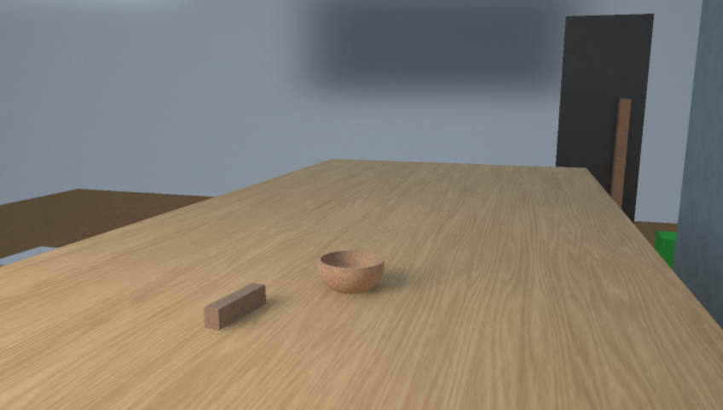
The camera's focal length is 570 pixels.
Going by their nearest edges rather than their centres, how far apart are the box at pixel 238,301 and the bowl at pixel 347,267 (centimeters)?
8cm
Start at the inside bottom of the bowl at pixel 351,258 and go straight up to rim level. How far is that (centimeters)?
4cm
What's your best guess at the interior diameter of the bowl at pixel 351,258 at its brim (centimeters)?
8cm
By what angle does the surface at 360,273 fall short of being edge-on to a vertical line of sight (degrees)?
4°
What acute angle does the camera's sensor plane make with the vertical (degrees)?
11°
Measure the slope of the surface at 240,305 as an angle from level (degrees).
90°
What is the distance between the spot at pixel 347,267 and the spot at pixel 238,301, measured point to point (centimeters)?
14cm
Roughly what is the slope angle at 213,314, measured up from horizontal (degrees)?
90°
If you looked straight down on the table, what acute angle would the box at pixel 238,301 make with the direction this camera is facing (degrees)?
24°
